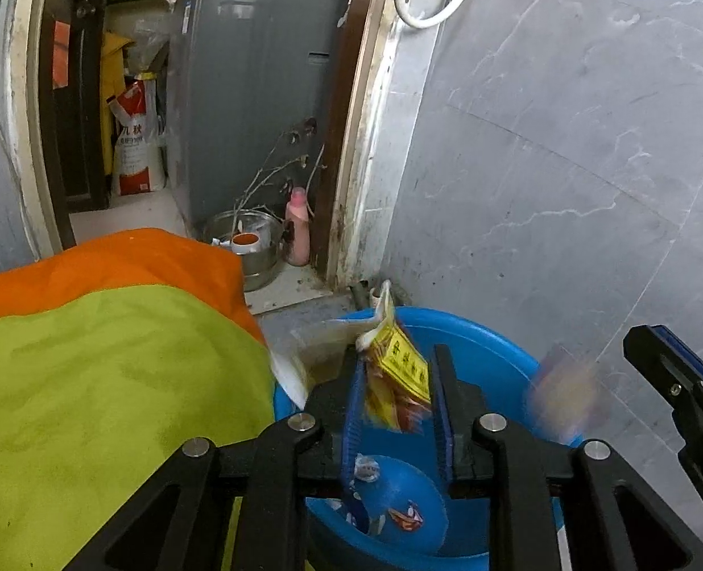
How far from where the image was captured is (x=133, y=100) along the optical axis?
106.3cm

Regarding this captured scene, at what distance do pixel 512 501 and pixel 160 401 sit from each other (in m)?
0.146

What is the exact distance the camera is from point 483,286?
0.689 metres

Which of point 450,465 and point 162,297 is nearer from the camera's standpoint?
point 450,465

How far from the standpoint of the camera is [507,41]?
475 mm

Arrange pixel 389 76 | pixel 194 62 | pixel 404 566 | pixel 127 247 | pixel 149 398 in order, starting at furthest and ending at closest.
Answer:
pixel 194 62
pixel 389 76
pixel 127 247
pixel 404 566
pixel 149 398

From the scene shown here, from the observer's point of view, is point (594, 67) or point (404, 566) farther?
point (594, 67)

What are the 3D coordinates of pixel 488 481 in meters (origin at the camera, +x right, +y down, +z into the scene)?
(0.028, 0.044, 0.064)

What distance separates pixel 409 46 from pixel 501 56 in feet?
0.688

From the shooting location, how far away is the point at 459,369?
1.208ft

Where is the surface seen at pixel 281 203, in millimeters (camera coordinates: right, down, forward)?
(-222, -254, 1062)

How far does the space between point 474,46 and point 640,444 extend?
2.708 ft

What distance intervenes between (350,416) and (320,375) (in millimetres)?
41

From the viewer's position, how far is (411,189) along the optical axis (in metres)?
0.817

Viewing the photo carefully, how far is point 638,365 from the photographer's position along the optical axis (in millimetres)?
112

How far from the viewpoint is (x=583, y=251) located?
0.476 metres

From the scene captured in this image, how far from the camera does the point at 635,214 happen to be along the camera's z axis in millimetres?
380

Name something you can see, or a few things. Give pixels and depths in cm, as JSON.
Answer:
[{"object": "blue basin", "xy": [482, 339], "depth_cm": 35.4}, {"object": "yellow wrapper", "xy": [398, 378], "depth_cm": 12.0}]
